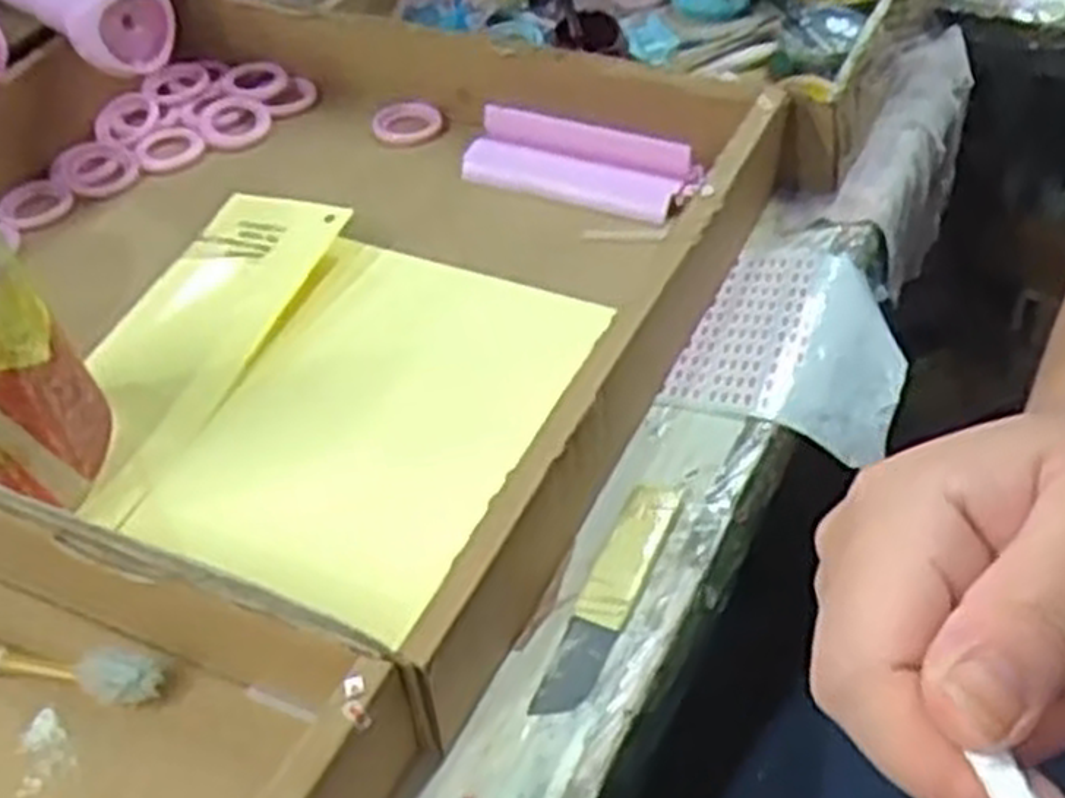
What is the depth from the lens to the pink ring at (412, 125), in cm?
62.4
